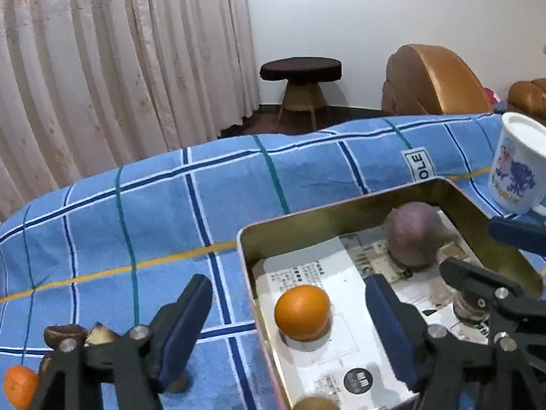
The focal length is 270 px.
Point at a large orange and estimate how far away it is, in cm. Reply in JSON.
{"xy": [301, 314], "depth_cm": 15.4}
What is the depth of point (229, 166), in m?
0.238
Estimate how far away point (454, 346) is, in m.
0.060
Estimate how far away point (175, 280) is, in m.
0.207
